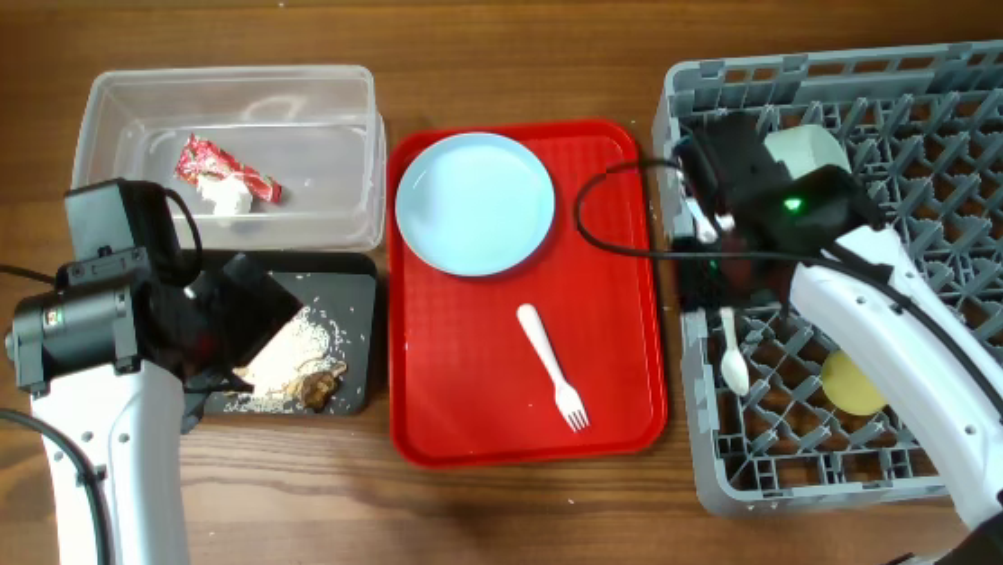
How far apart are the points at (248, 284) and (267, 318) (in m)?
0.041
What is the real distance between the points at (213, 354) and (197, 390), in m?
0.062
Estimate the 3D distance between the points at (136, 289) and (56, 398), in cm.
7.0
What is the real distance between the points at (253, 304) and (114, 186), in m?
0.148
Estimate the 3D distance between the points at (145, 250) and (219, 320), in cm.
9.7
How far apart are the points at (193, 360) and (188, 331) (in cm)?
6.0
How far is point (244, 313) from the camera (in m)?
0.637
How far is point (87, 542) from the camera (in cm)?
40.8
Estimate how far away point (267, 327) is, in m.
0.638
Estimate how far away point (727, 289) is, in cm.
65.5
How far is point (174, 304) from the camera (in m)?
0.490
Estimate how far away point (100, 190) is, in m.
0.513
